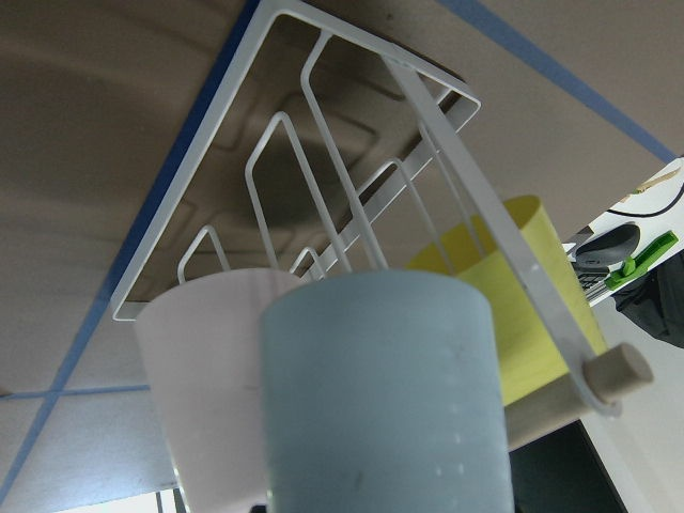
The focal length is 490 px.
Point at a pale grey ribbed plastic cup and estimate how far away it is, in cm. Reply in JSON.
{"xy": [383, 412], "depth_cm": 10.6}
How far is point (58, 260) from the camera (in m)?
0.276
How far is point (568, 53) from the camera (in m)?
0.278
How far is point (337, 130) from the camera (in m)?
0.261
